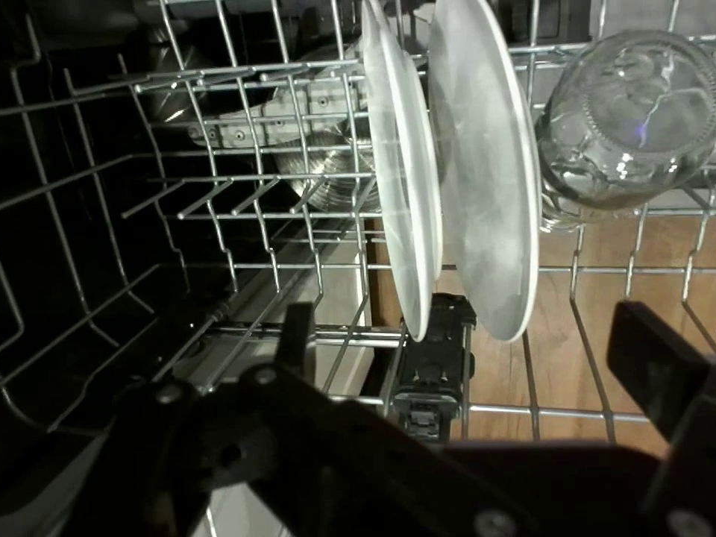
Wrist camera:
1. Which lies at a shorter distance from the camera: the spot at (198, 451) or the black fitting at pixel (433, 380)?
the spot at (198, 451)
